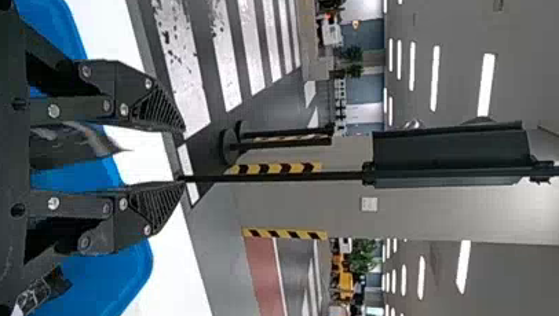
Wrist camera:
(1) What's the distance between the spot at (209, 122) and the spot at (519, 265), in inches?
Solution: 134 inches
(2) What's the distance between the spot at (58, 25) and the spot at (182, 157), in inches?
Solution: 67 inches
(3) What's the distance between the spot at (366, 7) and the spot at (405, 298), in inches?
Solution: 432 inches
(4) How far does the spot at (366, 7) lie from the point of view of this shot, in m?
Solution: 12.23 meters
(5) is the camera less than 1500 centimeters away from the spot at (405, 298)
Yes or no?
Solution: yes
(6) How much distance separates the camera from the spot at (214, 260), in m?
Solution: 2.27 meters
